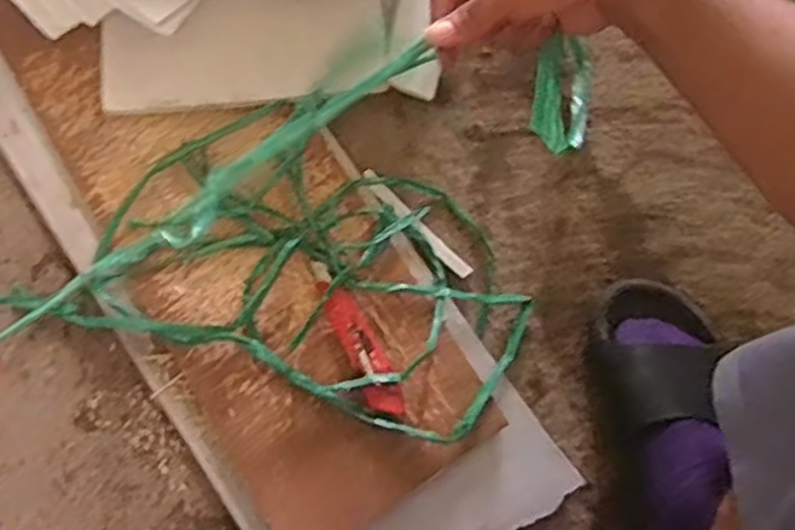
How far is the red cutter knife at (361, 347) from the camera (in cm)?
71.1
